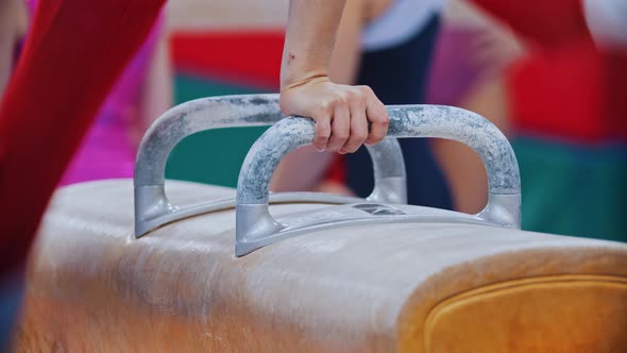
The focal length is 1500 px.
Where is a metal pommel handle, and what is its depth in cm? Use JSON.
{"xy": [399, 127], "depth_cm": 152.7}
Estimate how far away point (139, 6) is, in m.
1.56
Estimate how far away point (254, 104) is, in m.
1.69
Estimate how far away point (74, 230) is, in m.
1.77
